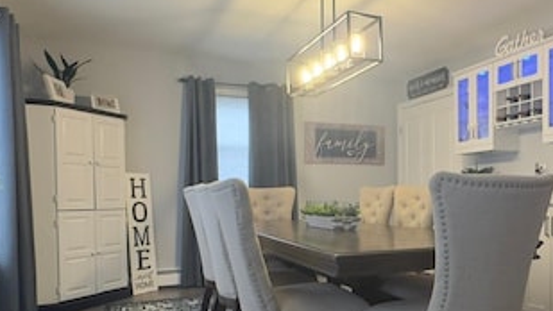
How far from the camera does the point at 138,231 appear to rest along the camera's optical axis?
4981 mm

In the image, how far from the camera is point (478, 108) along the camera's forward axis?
4.17 m

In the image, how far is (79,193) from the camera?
430cm

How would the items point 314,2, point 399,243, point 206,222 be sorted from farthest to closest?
point 314,2 > point 206,222 > point 399,243

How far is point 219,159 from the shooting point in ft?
17.8

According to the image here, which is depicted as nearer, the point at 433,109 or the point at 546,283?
the point at 546,283

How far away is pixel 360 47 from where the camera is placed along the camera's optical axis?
9.66 feet

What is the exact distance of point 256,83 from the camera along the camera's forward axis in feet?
18.1

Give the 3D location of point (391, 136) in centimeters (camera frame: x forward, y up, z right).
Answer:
(593, 23, 144)

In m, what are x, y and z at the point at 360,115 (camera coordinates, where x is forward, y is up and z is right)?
(5.86, 0.48, 1.04)

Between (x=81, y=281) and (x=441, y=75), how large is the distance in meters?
3.96

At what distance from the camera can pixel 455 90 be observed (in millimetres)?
4563

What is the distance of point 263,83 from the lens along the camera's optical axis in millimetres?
5598

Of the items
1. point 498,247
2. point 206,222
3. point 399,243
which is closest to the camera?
point 498,247

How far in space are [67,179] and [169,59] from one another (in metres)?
1.73

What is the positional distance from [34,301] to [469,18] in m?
3.94

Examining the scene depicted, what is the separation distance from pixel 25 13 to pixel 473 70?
370 centimetres

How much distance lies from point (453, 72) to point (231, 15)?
7.43ft

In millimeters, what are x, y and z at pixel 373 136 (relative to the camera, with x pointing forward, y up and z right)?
(5864, 225, 1202)

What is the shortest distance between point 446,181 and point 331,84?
206 cm

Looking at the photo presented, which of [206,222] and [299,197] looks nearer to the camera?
[206,222]

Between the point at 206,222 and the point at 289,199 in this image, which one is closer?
the point at 206,222

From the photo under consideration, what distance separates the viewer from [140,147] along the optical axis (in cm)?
525
